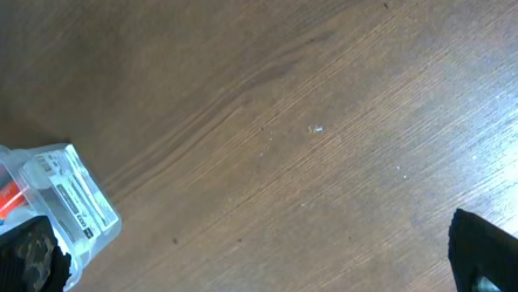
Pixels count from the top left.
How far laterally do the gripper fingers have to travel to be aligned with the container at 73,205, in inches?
5.9 inches left, more or less.
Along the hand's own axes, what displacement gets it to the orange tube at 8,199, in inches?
Go 8.8 inches left, 6.7 inches down and 8.6 inches forward.
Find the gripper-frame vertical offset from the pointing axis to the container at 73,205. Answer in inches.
In the end effector's frame, the vertical correction needed to align with the container at 73,205 is 6.3 inches down.
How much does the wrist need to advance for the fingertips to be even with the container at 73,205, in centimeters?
Looks like 19.8 centimeters.
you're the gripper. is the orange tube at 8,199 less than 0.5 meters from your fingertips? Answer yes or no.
Yes.
